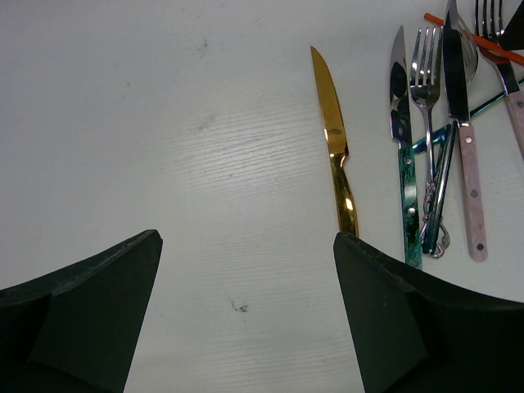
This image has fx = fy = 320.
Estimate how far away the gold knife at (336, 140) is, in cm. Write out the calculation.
True span ≈ 2.0 cm
Edge pixels: (326, 142), (347, 139)
Apparent span = √((347 − 326)² + (142 − 139)²) = 21 px
Depth = focal length × true span / apparent span = 320 × 2.0 / 21 = 30.5 cm
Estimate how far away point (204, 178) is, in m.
0.32
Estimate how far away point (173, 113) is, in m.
0.34
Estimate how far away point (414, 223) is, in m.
0.28
